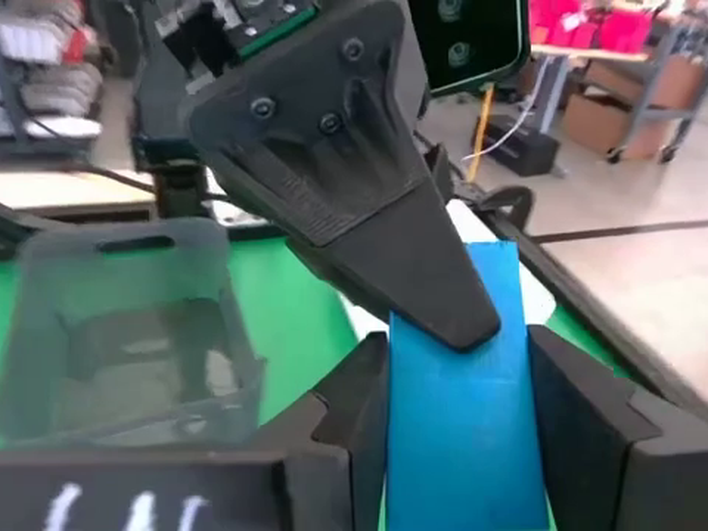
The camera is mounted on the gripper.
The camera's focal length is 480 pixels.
I'd like the distance from the camera to the spot at (425, 173). Give it in cm. Just the number.
10.2
i need the depth for the spot at (401, 167)
Give it in cm. Just the number.
10.3
Say which is nearer to the lens: the spot at (282, 73) or the spot at (643, 325).
spot at (282, 73)
